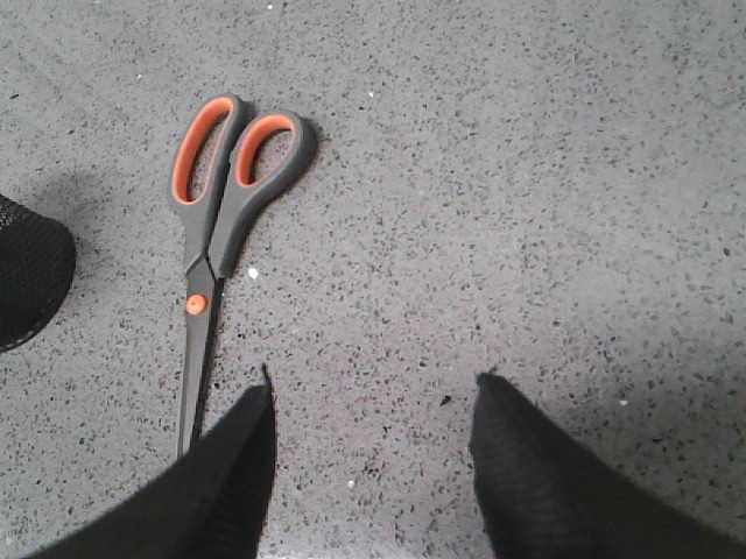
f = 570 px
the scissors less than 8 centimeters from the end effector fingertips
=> No
